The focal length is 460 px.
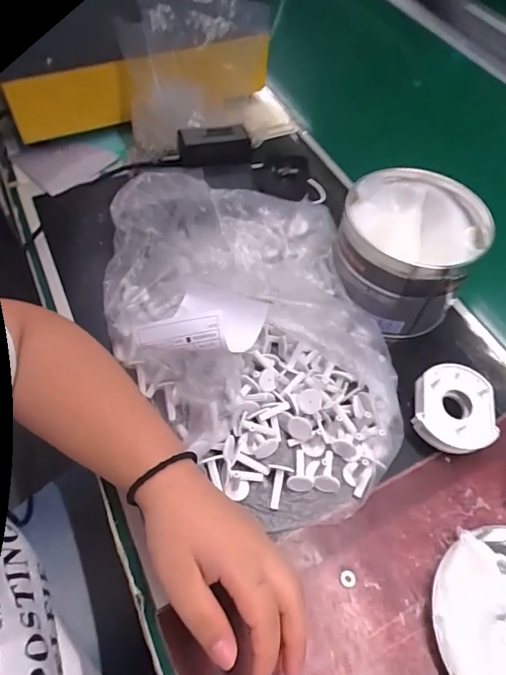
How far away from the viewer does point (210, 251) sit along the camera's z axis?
42.5 centimetres

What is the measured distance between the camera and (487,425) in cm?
37.2

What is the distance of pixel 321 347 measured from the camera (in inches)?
14.96

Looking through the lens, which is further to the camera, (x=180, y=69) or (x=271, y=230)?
(x=180, y=69)

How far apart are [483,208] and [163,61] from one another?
44.2cm

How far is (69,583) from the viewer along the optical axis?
0.474m

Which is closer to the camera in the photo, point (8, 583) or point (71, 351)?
point (8, 583)

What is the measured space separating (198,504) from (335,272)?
10.01 inches

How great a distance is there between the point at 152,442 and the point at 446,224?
328 mm

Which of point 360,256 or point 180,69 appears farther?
point 180,69

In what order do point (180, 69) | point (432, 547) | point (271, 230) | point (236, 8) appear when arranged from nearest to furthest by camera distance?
point (432, 547) → point (271, 230) → point (236, 8) → point (180, 69)

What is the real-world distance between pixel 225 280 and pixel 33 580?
0.865ft

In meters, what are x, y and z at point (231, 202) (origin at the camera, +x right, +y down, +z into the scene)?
(-0.021, -0.134, 0.457)

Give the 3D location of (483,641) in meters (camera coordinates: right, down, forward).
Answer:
(0.155, 0.204, 0.310)

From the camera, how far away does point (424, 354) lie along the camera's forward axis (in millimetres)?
458

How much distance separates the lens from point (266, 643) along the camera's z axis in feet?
0.836

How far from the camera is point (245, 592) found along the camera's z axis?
260 mm

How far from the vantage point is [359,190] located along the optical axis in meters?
0.436

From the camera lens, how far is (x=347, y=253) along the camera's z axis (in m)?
0.419

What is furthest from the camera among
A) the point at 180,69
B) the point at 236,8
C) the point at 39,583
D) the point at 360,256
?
the point at 180,69

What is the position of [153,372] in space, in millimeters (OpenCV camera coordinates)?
(-87, 31, 405)

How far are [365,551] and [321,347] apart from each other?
0.517 feet

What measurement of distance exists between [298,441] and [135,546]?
14.7 centimetres
